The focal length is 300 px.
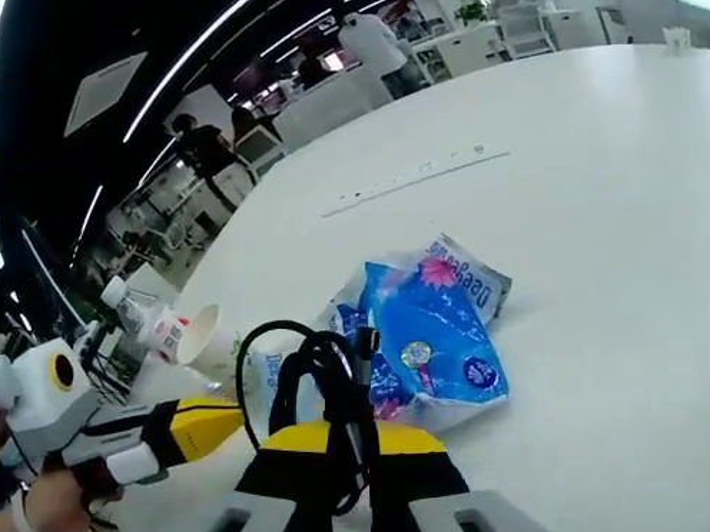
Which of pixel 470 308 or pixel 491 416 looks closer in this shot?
pixel 491 416

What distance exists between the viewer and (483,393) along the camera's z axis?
0.496 feet

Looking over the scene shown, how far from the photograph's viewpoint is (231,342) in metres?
0.256

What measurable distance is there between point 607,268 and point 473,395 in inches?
5.63

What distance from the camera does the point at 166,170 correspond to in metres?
4.138

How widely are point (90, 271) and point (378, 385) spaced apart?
5678 millimetres

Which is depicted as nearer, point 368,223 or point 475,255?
point 475,255

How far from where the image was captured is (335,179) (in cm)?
57.8

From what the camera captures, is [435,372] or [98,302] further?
[98,302]

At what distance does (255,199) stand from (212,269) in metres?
0.301

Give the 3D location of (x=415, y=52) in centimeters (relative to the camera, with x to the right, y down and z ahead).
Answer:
(57.9, -205.8, 231.6)

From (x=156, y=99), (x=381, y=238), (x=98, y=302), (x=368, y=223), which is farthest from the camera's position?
(x=156, y=99)

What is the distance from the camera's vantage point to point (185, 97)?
147.13 inches

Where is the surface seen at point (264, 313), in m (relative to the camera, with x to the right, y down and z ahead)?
(-0.117, 0.061, 0.373)

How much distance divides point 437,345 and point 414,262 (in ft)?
0.266

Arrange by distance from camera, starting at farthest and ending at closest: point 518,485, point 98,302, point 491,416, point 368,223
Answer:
point 98,302 > point 368,223 > point 491,416 > point 518,485

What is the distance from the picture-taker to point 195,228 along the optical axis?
3.978 meters

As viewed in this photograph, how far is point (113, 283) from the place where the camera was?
0.791 feet

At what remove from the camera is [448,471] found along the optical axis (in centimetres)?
6.7

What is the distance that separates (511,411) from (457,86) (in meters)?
0.799

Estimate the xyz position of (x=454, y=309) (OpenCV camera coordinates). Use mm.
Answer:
(69, 30, 201)

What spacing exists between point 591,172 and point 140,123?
5.462m

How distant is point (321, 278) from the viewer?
1.175 feet
